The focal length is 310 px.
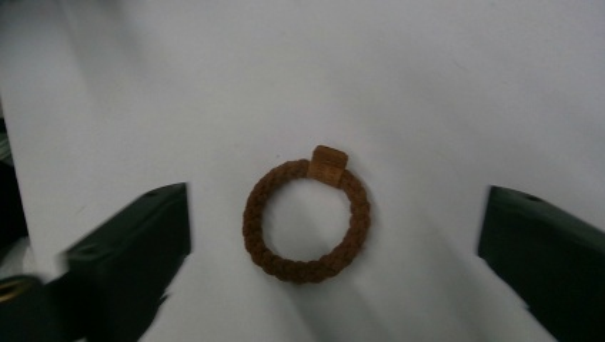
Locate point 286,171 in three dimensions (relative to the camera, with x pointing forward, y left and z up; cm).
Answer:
(13.5, 0.7, 0.0)

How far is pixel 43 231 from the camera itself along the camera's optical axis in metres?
0.16

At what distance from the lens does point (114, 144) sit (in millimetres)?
172

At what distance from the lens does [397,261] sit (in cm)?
11.8

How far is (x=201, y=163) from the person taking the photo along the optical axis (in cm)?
15.4

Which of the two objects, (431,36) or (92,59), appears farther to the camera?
(92,59)

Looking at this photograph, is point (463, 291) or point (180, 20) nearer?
point (463, 291)

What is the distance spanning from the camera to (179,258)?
0.08 meters

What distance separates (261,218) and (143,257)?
73 millimetres

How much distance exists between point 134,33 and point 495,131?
0.707 feet

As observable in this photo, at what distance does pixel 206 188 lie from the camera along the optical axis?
0.15 metres

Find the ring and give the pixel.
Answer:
(307, 217)

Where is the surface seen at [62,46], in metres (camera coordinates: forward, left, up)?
(0.214, 0.167, 0.087)

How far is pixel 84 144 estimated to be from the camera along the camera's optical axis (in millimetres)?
177

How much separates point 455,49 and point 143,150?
164 mm

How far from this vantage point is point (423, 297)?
0.11 m

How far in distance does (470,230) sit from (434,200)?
0.054 feet
